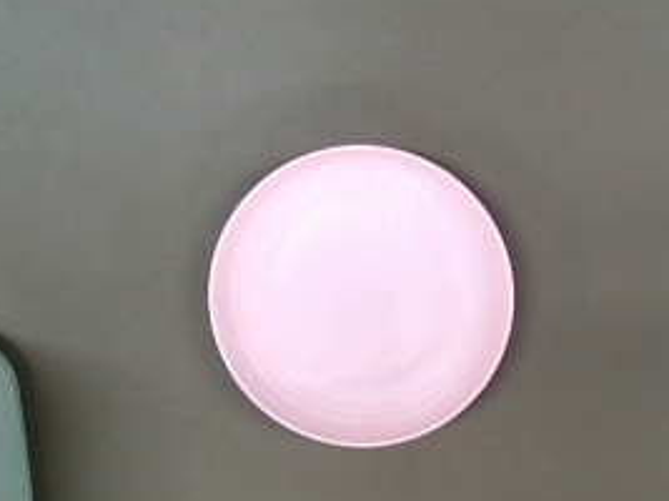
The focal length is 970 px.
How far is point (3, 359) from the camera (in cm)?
64.2
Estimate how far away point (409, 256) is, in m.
0.649
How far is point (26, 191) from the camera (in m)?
0.647
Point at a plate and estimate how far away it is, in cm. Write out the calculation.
Position in the image: (359, 286)
Opposite edges: (209, 296), (512, 296)
Span in pixels = 512 - 209 = 303 px
Actual span ≈ 19.9 cm
Depth = focal length · actual span / span in pixels = 970 · 19.9 / 303 = 63.7 cm
